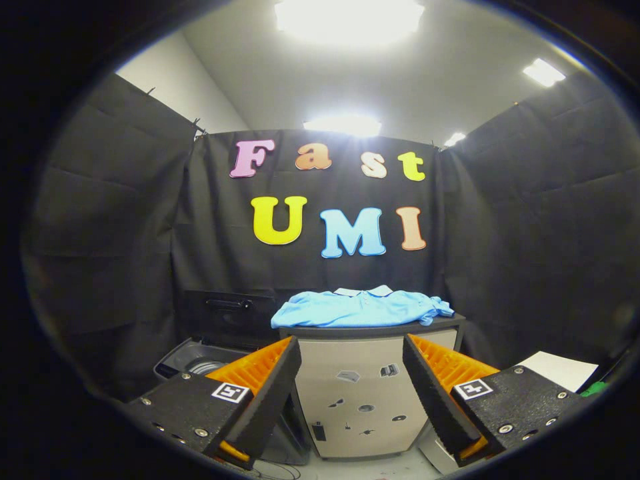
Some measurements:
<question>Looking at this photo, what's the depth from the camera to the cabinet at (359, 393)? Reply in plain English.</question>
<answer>The distance between the camera and the cabinet at (359, 393) comes out to 37.7 centimetres.</answer>
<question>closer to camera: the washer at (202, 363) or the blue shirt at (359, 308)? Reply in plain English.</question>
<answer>Of the washer at (202, 363) and the blue shirt at (359, 308), the camera is closer to the blue shirt.</answer>
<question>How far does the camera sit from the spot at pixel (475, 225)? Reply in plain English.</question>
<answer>The camera is separated from the spot at pixel (475, 225) by 93.8 centimetres.</answer>
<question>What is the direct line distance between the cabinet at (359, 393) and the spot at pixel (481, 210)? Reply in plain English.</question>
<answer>The real-world distance between the cabinet at (359, 393) and the spot at pixel (481, 210) is approximately 109.8 centimetres.</answer>
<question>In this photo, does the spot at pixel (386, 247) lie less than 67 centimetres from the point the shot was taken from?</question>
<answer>nope</answer>
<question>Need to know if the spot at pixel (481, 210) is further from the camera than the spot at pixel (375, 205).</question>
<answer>nope</answer>
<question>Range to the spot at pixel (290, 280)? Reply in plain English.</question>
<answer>In this image, the depth of the spot at pixel (290, 280) is roughly 119.6 centimetres.</answer>
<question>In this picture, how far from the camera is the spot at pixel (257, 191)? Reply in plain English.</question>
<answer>Measured from the camera, the spot at pixel (257, 191) is 127.2 centimetres away.</answer>
